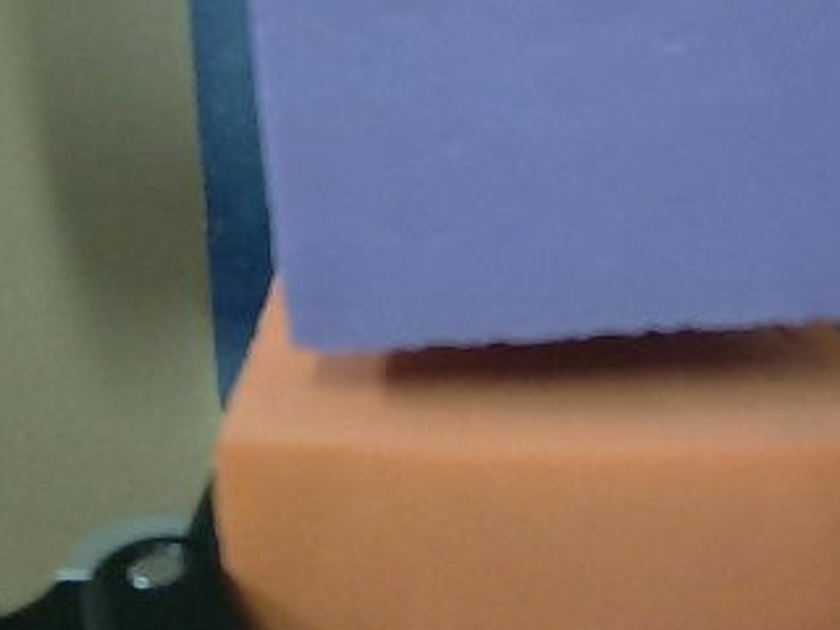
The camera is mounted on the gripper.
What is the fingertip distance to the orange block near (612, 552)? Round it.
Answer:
6 cm.
